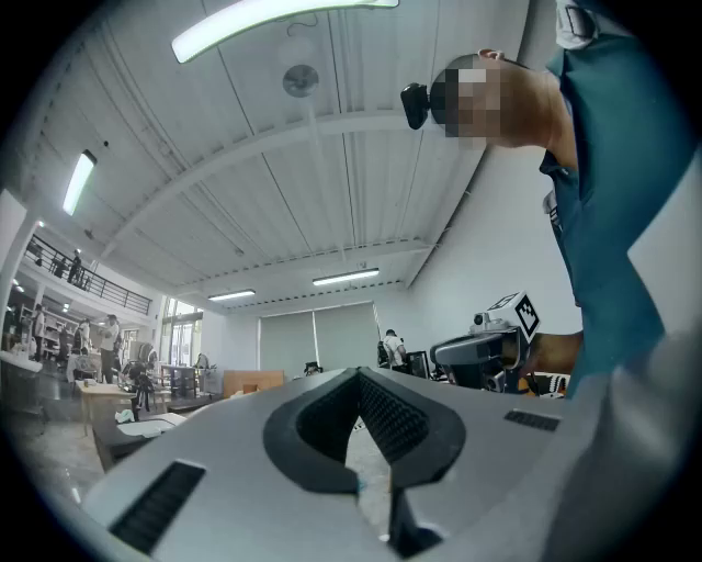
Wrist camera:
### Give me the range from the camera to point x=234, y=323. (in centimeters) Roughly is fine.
440 cm

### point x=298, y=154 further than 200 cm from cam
no

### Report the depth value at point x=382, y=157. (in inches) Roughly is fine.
53 in

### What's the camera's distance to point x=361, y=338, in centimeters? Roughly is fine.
423 cm

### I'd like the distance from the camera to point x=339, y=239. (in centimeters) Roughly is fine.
234 cm

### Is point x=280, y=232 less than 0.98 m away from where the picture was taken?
no

